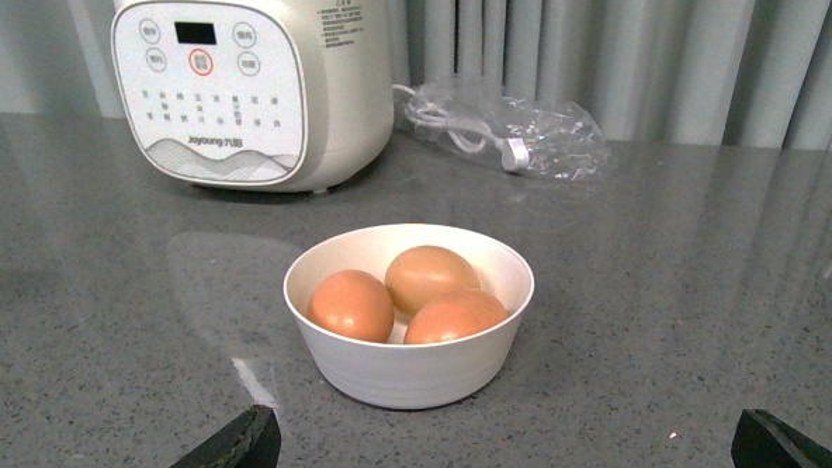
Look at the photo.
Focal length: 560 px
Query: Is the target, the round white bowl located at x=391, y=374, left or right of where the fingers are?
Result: To line up with the round white bowl located at x=391, y=374, the gripper must shift left.
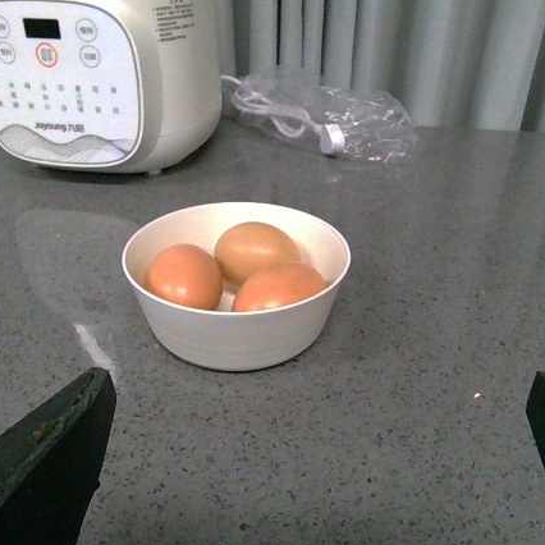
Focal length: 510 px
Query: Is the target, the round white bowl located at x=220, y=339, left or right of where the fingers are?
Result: To line up with the round white bowl located at x=220, y=339, the gripper must shift left.
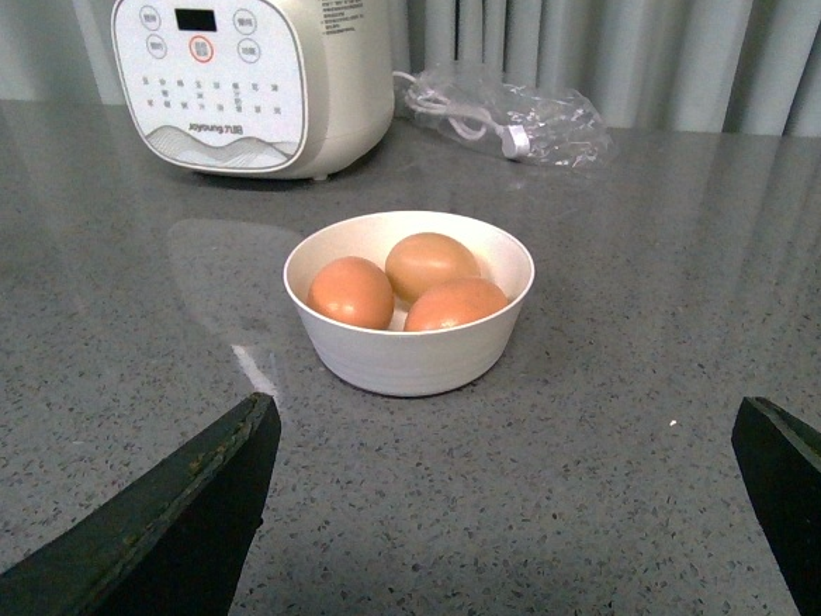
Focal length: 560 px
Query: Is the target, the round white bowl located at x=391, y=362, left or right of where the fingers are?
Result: To line up with the round white bowl located at x=391, y=362, the gripper must shift left.
